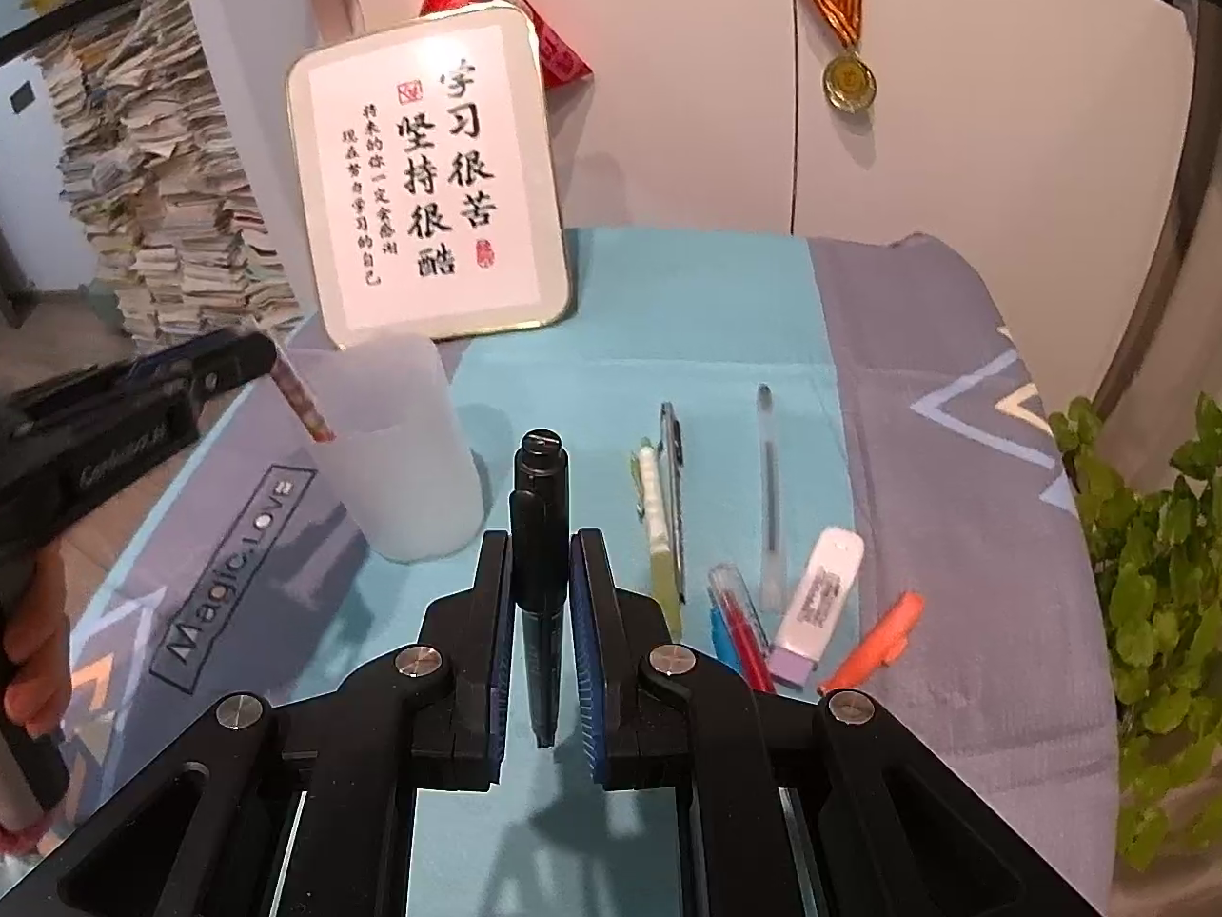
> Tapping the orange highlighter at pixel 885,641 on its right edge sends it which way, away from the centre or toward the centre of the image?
toward the centre
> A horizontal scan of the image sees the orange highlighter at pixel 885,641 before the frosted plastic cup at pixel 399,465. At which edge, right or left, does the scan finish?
left
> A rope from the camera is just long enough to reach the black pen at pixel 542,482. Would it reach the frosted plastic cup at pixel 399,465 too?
no
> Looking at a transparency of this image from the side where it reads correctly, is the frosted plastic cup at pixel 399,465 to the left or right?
left
